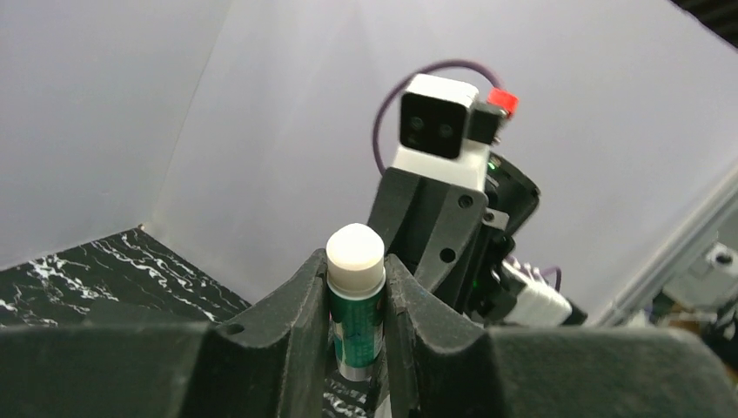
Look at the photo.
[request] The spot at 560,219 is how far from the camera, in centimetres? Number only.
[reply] 75.8
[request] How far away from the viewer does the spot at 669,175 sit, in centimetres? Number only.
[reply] 69.6
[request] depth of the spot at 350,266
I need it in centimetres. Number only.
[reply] 11.1
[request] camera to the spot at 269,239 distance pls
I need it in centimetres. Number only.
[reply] 89.4
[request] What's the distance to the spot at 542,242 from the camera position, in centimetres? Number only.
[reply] 77.6
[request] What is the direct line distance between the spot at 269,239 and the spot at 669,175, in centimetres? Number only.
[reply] 83.1
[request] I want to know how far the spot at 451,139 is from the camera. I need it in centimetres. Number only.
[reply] 22.3
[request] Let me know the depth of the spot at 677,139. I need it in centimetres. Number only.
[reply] 67.6
